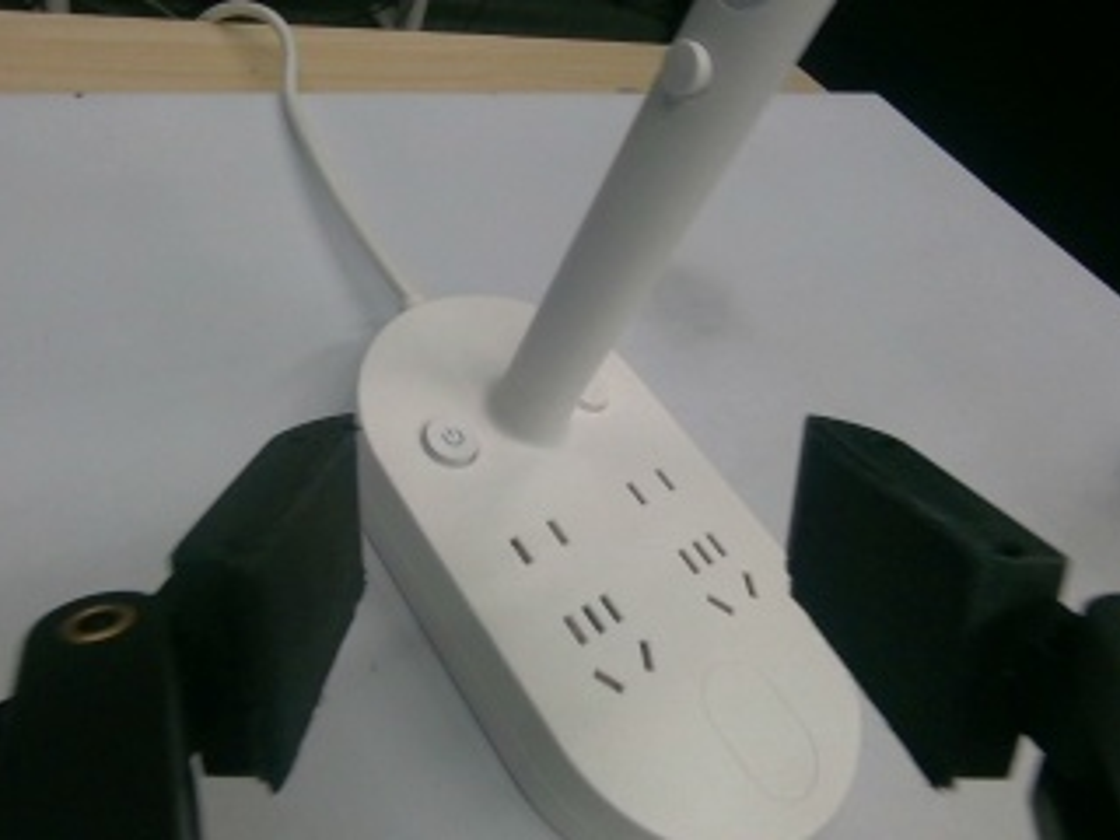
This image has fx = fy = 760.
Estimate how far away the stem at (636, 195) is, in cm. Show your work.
Physical span ≈ 2.0 cm
Edge pixels: (607, 176), (686, 227)
Span in pixels = √((686 - 607)² + (227 - 176)²) = 94 px
Depth = focal length × physical span / span in pixels = 760 × 2.0 / 94 = 16.2 cm
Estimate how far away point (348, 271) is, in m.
0.28
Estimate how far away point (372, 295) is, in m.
0.28
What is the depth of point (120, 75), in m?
0.34
